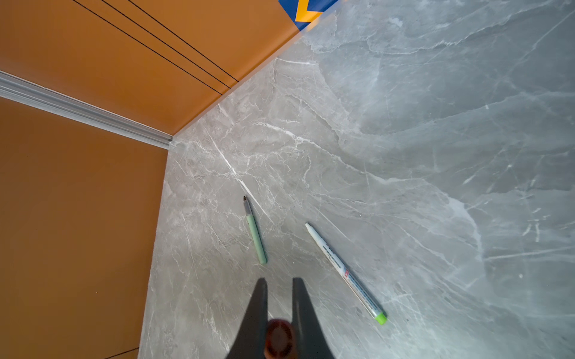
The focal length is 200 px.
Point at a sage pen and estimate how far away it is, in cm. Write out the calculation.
Pixel: (258, 246)
Opposite edges: (243, 196), (264, 264)
Apparent size = sqrt((264 - 243)**2 + (264 - 196)**2) = 71 px
Real size ~ 12.3 cm
Depth = focal length * real size / apparent size = 200 * 12.3 / 71 = 34.6 cm
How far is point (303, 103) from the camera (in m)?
0.35
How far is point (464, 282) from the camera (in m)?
0.18
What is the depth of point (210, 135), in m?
0.53
